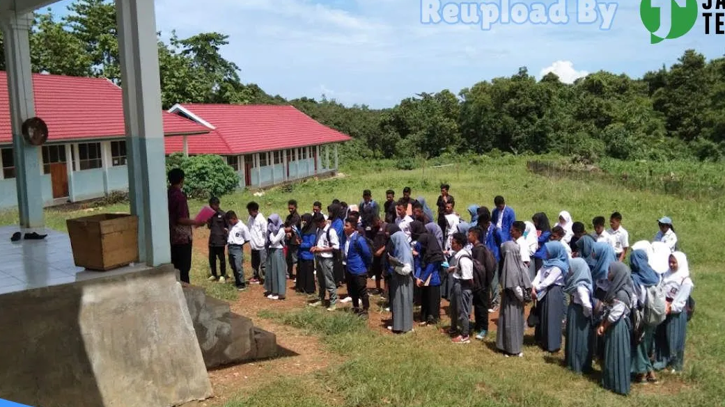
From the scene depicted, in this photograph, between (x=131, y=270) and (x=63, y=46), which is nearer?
(x=131, y=270)

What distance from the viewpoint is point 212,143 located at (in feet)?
82.2

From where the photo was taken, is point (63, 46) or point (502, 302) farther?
point (63, 46)

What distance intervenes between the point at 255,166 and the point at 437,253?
19.2 m

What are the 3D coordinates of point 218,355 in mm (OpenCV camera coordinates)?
(-1505, 1593, 6709)

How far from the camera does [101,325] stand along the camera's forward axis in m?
5.69

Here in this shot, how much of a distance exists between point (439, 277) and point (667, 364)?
9.84 feet

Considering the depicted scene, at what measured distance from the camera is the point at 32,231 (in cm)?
839

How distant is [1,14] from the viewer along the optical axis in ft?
27.4

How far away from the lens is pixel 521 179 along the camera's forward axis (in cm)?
2557

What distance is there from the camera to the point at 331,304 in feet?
30.8

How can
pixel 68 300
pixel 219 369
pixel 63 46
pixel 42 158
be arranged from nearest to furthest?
pixel 68 300 < pixel 219 369 < pixel 42 158 < pixel 63 46

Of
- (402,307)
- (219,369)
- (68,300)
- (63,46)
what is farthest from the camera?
(63,46)

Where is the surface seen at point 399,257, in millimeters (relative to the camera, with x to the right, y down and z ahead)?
(479, 704, 8295)

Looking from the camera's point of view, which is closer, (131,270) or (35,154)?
(131,270)

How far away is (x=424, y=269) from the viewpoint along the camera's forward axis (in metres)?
8.68

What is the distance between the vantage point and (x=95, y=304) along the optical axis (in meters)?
5.72

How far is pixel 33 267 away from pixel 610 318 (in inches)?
229

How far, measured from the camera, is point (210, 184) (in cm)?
2145

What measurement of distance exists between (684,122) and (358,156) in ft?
65.0

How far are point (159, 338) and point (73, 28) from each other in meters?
27.1

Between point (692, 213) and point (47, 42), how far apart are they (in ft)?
79.1

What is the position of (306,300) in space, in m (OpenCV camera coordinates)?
(-0.87, 1.51, 10.03)
